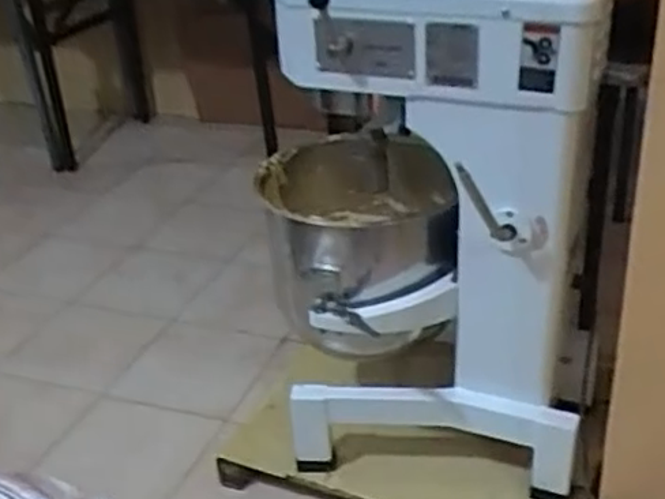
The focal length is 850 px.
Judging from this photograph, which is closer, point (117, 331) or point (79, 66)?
point (117, 331)

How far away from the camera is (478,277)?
1.314 metres

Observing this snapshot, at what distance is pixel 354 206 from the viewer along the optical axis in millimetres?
1603

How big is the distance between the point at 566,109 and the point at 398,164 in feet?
1.489

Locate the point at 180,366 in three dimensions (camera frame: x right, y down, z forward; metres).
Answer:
(-0.355, 0.273, 2.004)

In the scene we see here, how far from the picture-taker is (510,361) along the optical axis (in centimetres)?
143.8

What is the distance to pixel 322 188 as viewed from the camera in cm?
161.7

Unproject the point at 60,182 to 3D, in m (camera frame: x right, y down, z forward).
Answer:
(-0.771, -0.191, 2.455)

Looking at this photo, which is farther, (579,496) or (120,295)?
(120,295)

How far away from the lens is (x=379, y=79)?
118.7cm

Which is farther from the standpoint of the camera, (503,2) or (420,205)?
(420,205)

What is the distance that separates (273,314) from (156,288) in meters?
0.324

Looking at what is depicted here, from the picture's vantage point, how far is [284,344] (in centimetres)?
195.6

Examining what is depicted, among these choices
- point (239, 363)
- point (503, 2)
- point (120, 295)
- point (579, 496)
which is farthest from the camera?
point (120, 295)

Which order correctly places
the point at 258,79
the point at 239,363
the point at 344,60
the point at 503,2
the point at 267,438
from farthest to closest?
the point at 258,79
the point at 239,363
the point at 267,438
the point at 344,60
the point at 503,2

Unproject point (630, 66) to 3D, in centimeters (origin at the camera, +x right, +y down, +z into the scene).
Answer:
(48.5, -29.8, 137.8)

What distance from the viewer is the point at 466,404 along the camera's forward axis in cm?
139.3

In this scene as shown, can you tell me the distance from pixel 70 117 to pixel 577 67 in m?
2.121

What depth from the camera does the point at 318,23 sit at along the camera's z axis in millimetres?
1167

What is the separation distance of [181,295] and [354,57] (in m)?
1.060

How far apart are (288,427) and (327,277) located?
365mm

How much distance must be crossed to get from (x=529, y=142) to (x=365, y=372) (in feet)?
2.322

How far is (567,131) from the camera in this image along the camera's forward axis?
3.845 ft
